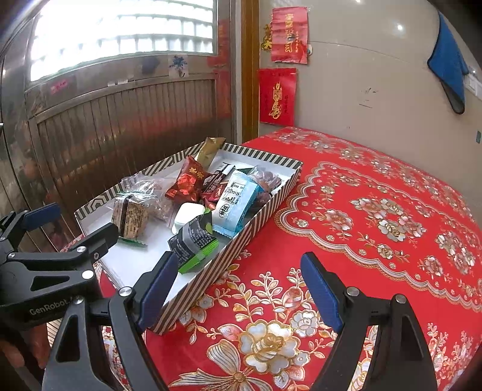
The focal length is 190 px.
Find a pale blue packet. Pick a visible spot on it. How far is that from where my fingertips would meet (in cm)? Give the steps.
Where the fingertips would meet: at (240, 254), depth: about 12.9 cm
Pale blue packet: at (240, 193), depth: about 21.7 cm
Forward = object depth - fingertip depth = 21.7 - 12.9 = 8.8 cm
Right of the fingertips: about 0.0 cm
Down from the fingertips: about -4.8 cm
Distance = sqrt(forward^2 + right^2 + down^2) = sqrt(8.8^2 + 0.0^2 + (-4.8)^2) = 10.0 cm
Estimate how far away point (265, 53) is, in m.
0.60
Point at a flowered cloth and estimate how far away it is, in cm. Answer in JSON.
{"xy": [380, 223], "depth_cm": 23.4}
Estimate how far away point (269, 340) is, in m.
0.12
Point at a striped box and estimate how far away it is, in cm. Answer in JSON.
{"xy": [195, 288], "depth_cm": 14.3}
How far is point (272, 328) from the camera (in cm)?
13.3
